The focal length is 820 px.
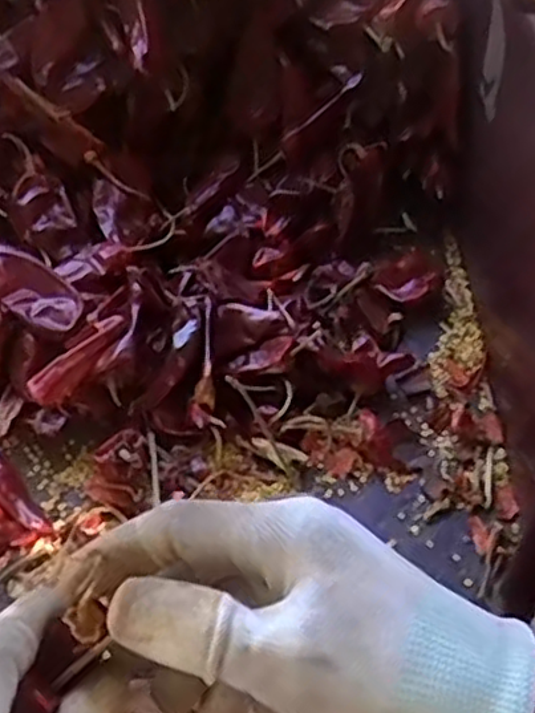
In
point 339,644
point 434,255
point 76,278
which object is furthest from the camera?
point 434,255

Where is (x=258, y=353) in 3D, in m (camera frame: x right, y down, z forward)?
(-0.006, -0.001, 0.489)

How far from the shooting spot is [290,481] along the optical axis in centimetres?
45.8

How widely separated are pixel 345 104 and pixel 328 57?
4.0cm

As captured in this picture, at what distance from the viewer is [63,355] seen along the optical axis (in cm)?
46.3

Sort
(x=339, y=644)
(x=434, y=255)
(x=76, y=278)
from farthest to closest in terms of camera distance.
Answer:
(x=434, y=255) → (x=76, y=278) → (x=339, y=644)

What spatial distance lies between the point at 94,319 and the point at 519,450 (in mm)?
255

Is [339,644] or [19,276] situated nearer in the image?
[339,644]

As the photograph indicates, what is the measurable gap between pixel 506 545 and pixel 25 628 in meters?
0.260

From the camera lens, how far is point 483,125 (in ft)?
1.642

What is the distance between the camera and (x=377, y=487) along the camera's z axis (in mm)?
458

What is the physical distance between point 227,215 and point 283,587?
349 mm

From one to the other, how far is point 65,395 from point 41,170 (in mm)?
165

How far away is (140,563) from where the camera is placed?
27.3cm

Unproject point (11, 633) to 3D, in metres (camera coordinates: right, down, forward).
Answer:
(-0.083, 0.090, 0.266)

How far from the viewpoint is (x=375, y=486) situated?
1.505 feet

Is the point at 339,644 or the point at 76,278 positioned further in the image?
the point at 76,278

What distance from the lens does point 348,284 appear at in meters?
0.513

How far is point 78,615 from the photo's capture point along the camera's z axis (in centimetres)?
27.6

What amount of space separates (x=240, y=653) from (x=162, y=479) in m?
0.219

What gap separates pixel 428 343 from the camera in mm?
521

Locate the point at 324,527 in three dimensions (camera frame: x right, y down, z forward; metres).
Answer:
(0.018, 0.055, 0.262)
